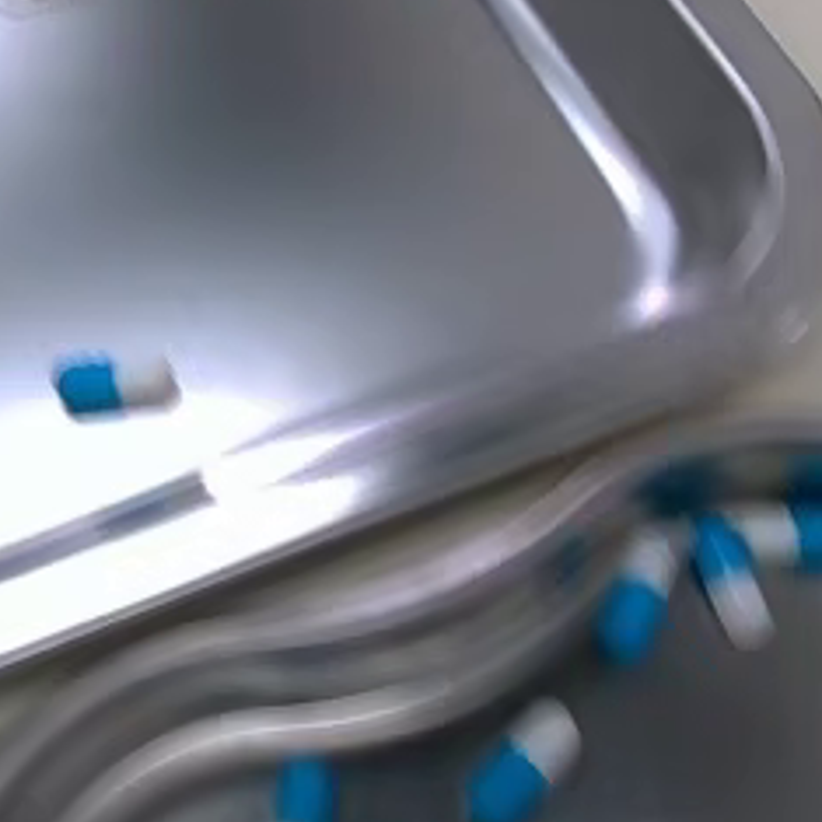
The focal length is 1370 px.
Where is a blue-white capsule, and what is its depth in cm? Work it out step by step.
Position in the image: (96, 386)
Opposite edges: (58, 389), (173, 378)
Span in the image = sqrt((173 - 58)**2 + (389 - 378)**2) = 116 px
Physical span ~ 2.0 cm
Distance from the camera = focal length * physical span / span in the image = 1370 * 2.0 / 116 = 23.6 cm
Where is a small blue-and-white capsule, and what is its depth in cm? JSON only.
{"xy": [536, 753], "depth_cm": 19.9}
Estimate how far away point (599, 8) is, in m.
0.267
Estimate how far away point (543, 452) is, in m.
0.205
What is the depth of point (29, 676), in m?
0.198
